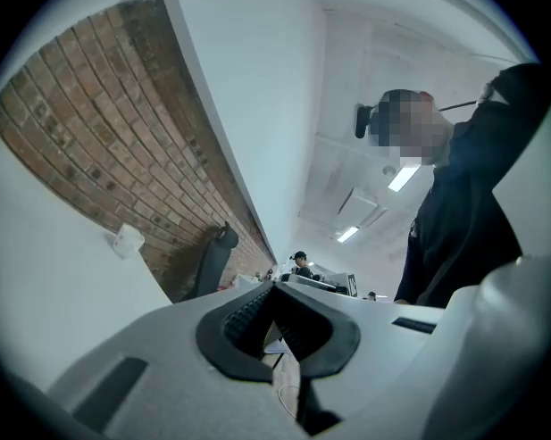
the point at (333, 281) z-depth ... 0.266 meters.
the point at (336, 279) depth estimate ... 0.262 meters.
the point at (336, 279) to the point at (336, 322) dist ... 0.245 meters.
line length the point at (333, 281) to the point at (326, 286) ... 0.072 meters.
